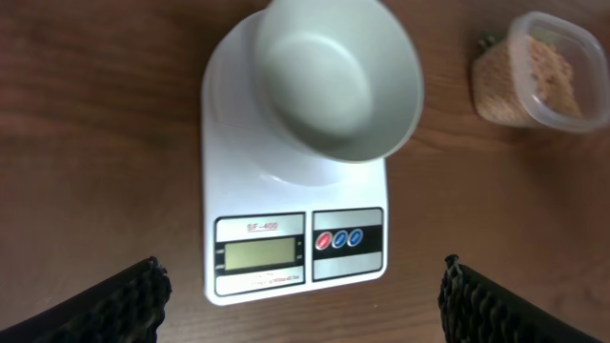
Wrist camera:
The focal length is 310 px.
- Would moving the gripper left take it away from the display? Answer yes or no.
- No
- Is the scale near (295, 204) at a distance of more than 20 cm from the gripper's fingertips, in a straight line? Answer yes or no.
- No
